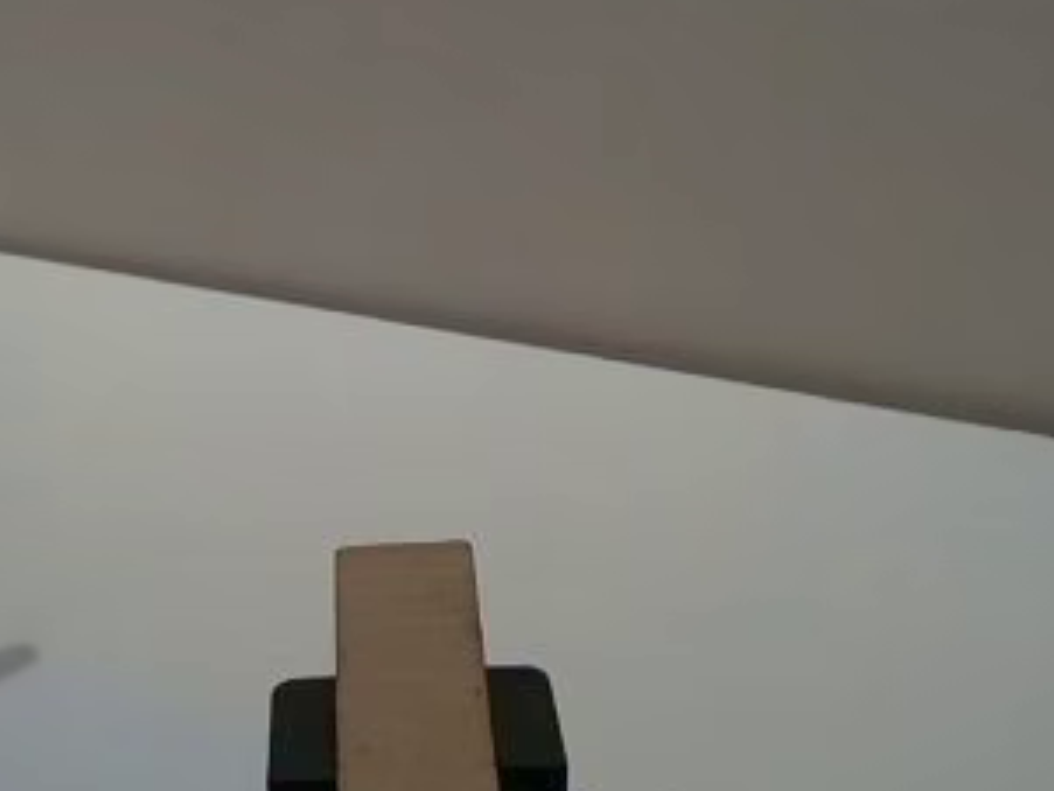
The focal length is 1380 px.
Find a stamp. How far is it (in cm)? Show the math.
Position in the image: (418, 712)
Endpoints: (334, 772), (498, 763)
Apparent size = √((498 - 334)² + (772 - 763)²) = 164 px
Physical size ≈ 1.8 cm
Distance from the camera = focal length × physical size / apparent size = 1380 × 1.8 / 164 = 15.1 cm
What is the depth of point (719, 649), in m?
0.33
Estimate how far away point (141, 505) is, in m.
0.40
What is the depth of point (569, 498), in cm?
38.4
